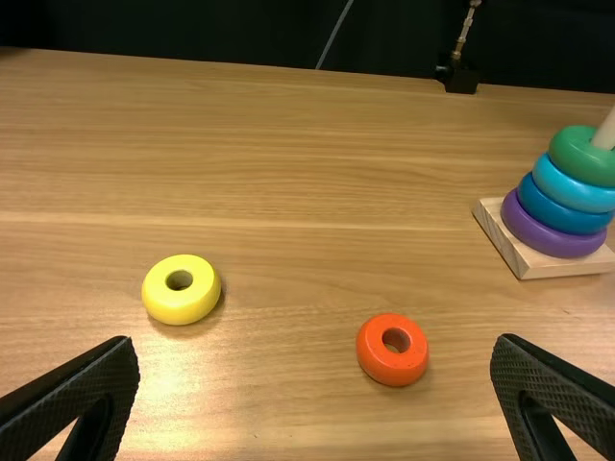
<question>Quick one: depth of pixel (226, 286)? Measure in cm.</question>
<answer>26.0 cm</answer>
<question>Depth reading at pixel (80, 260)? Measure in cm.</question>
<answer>26.3 cm</answer>
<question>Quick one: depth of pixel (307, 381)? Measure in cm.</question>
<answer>21.6 cm</answer>
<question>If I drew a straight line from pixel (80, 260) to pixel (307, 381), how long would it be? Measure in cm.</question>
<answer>18.0 cm</answer>
